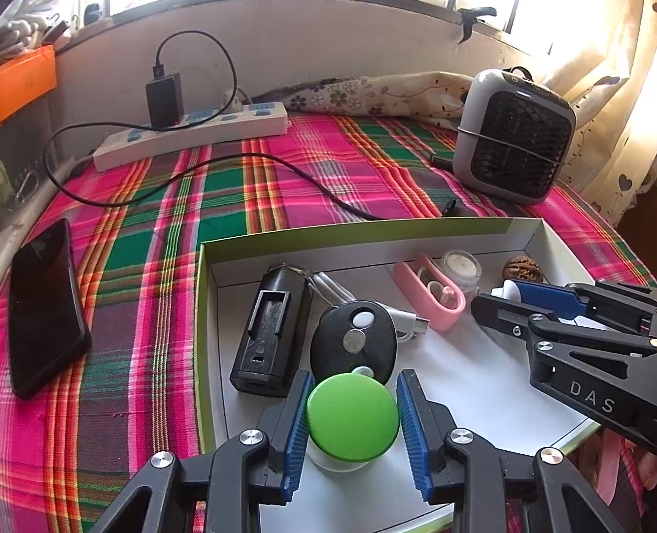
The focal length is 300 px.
Input: Does the pink clip at (429, 290) lie beyond 3.4 inches of the camera? (yes/no)
Output: yes
Input: Does the power strip at (192, 135) lie beyond 20 inches of the camera? (yes/no)
Output: no
Input: Does the grey fan heater at (515, 135) lie beyond 7 inches of the camera? (yes/no)
Output: yes
Input: Does point (220, 221) lie beyond 20 inches of the camera? (yes/no)
Output: no
Input: Does the black holder at (271, 332) lie beyond 8 inches of the camera? (yes/no)
Output: no
Input: Does the white box at (502, 396) lie beyond 2 inches of the camera? (yes/no)
Output: yes
